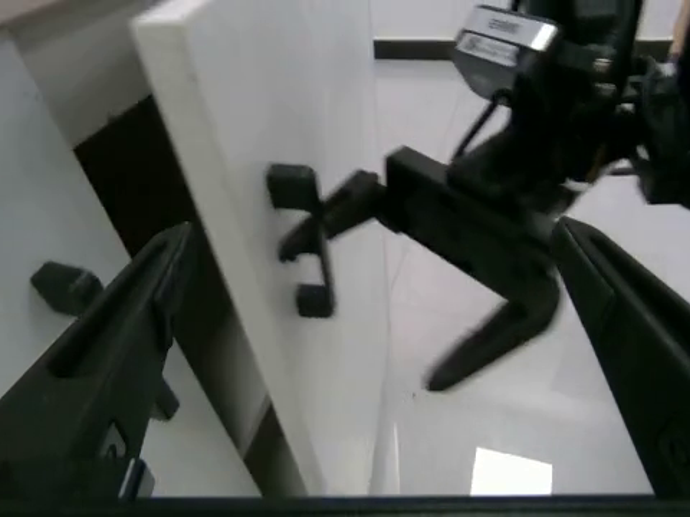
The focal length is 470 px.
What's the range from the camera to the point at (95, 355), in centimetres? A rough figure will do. About 8 cm from the camera.
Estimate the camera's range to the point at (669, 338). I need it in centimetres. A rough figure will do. 9 cm from the camera.
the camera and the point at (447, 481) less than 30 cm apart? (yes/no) No.
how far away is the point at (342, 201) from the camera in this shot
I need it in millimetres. 261 mm.
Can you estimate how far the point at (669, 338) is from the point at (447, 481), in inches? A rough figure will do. Looks like 28 in.
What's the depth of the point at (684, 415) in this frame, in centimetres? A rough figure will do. About 8 cm.
